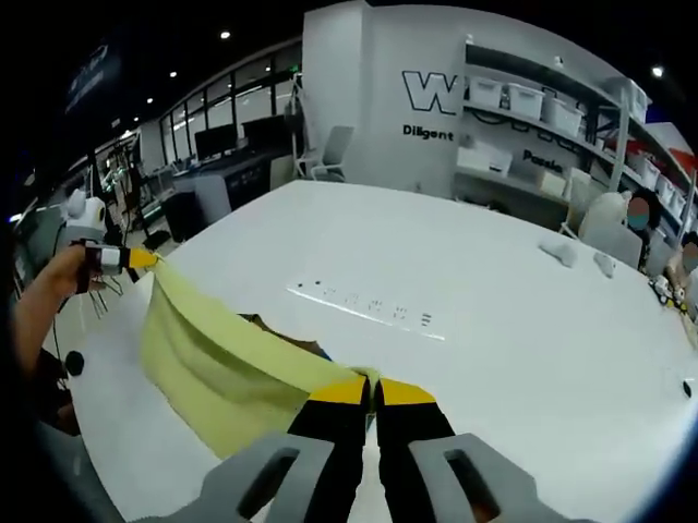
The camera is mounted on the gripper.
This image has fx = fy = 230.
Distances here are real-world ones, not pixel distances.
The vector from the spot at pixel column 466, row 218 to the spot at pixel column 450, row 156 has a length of 6 ft.
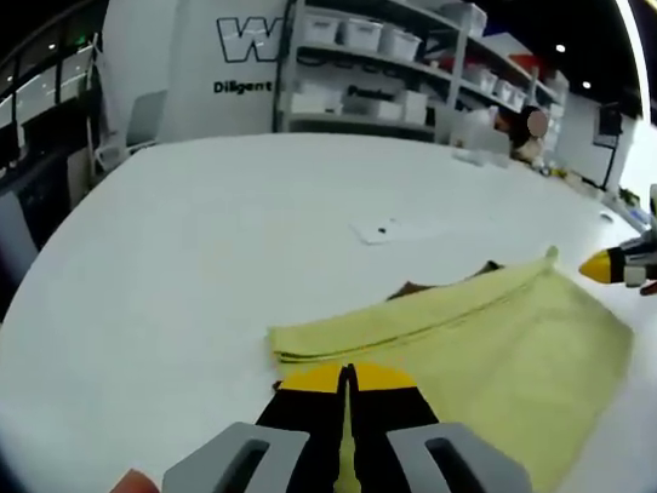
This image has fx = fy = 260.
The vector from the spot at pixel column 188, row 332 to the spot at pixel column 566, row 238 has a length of 2 ft.
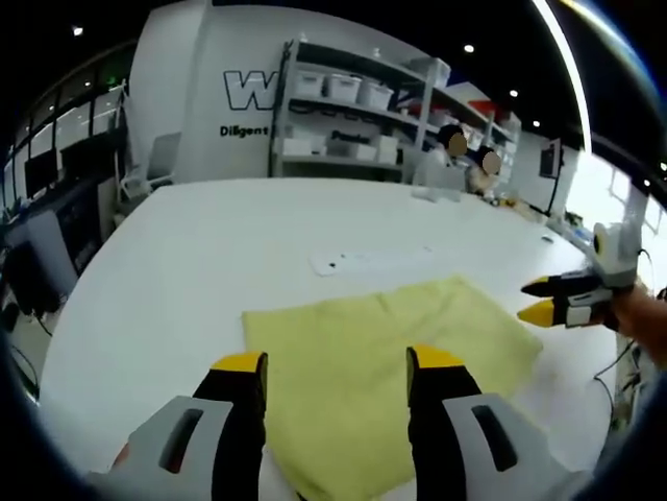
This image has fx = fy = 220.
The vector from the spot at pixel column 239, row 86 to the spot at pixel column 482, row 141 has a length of 11 ft.
